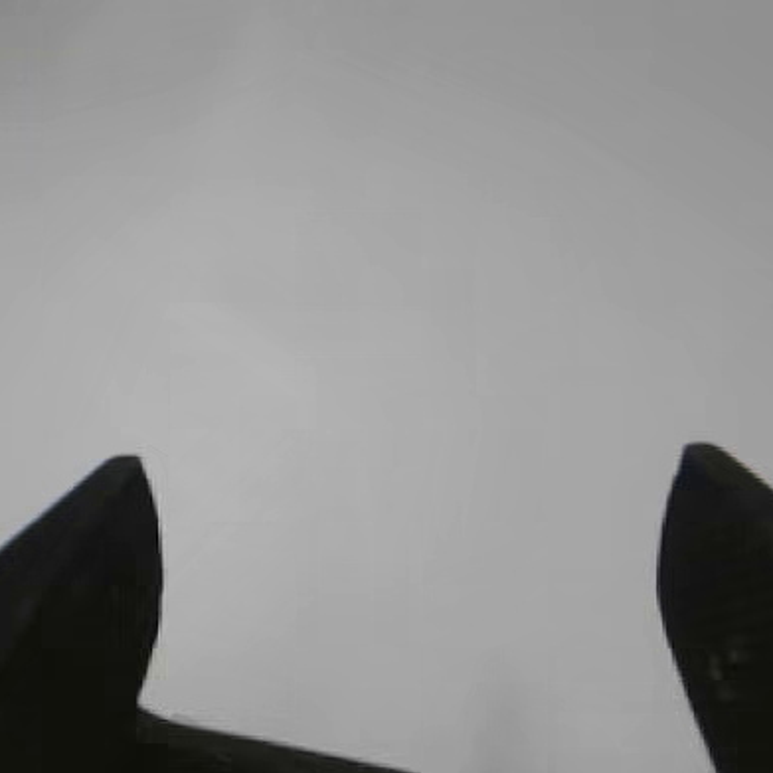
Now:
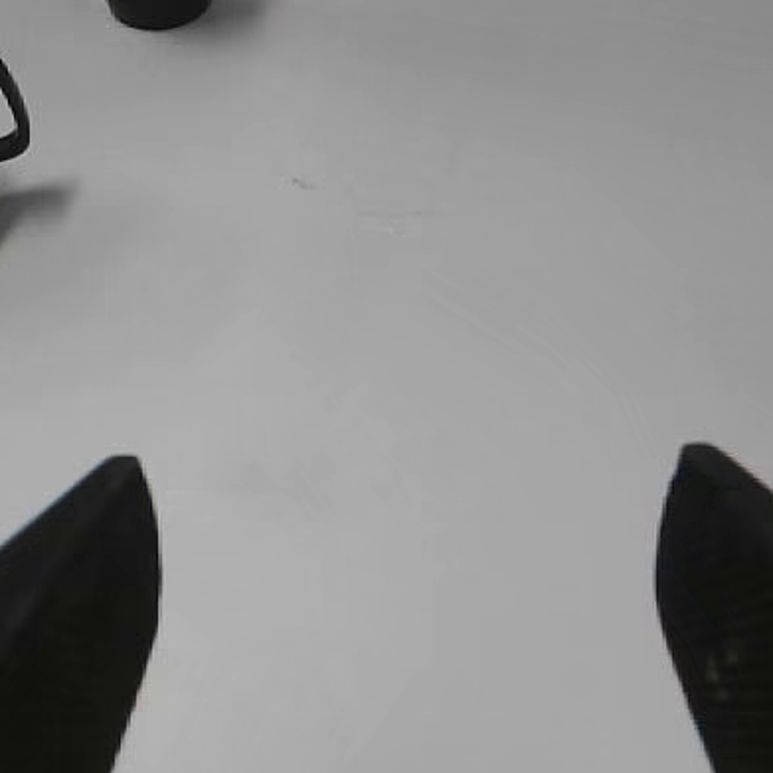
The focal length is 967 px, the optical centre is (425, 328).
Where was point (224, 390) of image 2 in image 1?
[223, 178]
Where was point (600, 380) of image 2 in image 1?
[662, 158]
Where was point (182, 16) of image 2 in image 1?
out of view
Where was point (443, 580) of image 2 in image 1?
[474, 399]
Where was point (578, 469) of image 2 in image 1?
[631, 269]
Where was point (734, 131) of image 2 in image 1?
out of view
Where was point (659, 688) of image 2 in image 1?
hidden
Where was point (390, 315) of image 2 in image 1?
[414, 80]
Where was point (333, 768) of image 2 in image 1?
[357, 599]
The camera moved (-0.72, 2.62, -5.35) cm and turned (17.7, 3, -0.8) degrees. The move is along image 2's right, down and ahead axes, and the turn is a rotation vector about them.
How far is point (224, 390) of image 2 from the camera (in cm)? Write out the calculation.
Match in image 1: (223, 178)
Lens distortion: small
Corrected for the turn = (223, 178) rotated by (-17.7, -3, 0.8) degrees = (169, 476)
Shift in y = 476 - 390 = 86 px
Pixels from centre = 476 - 328 = 148 px
Depth = (focal length * move down - pixels from centre * move ahead) / shift = (967 * 2.62 - 148 * (-5.35)) / 86 = (2533.54 - (-791.8)) / 86 = 3325.34 / 86 = 38.7 cm
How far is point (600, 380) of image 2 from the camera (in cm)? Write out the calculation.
Match in image 1: (662, 158)
Lens distortion: small
Corrected for the turn = (662, 158) rotated by (-17.7, -3, 0.8) degrees = (608, 462)
Shift in y = 462 - 380 = 82 px
Pixels from centre = 462 - 328 = 134 px
Depth = (focal length * move down - pixels from centre * move ahead) / shift = (967 * 2.62 - 134 * (-5.35)) / 82 = (2533.54 - (-716.9)) / 82 = 3250.44 / 82 = 39.6 cm
